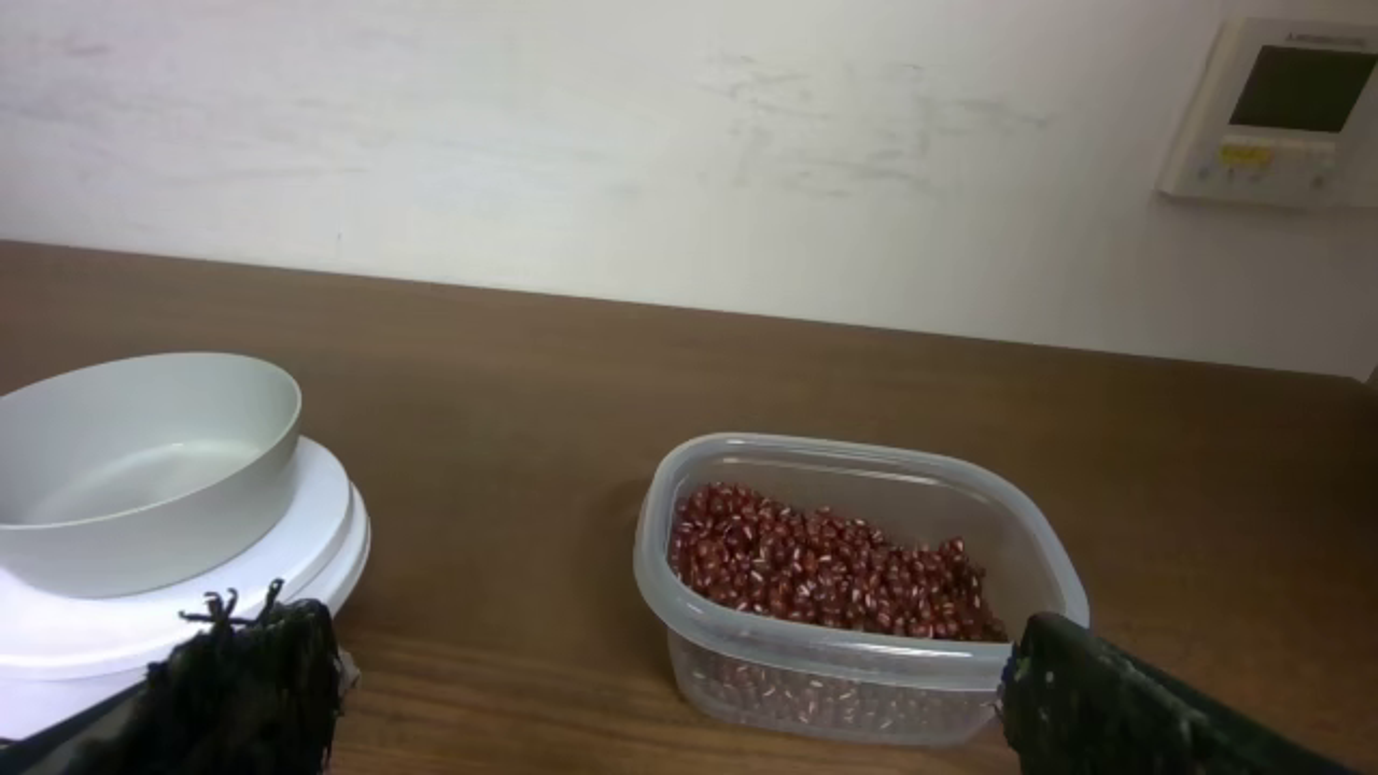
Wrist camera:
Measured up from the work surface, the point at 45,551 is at 3 inches.
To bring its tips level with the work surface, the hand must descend 7 inches.
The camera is 10 inches above the work surface.
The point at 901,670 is 3 inches above the work surface.
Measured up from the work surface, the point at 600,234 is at 2 inches.
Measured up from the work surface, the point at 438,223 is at 2 inches.
